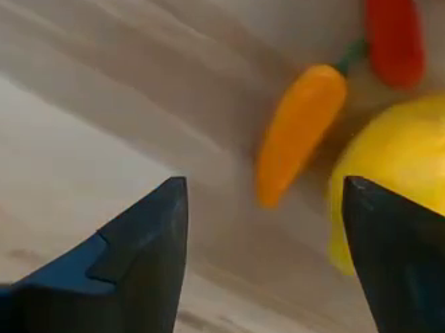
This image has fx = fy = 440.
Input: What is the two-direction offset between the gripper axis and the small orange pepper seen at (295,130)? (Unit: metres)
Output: Roughly 0.008 metres right and 0.006 metres up.
